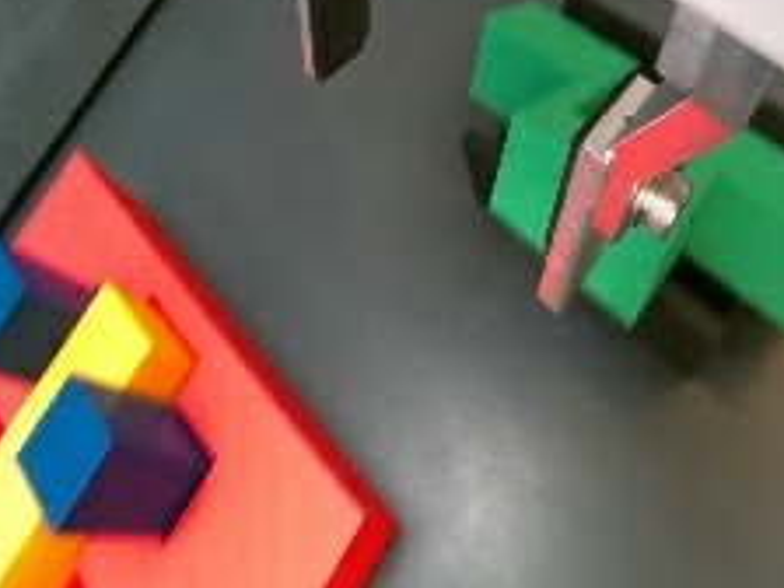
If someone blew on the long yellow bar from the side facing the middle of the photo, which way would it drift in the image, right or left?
Left.

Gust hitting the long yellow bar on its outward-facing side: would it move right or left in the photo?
Right.

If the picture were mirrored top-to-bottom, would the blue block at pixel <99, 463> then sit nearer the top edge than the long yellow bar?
No.

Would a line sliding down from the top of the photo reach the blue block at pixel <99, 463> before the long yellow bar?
Yes.

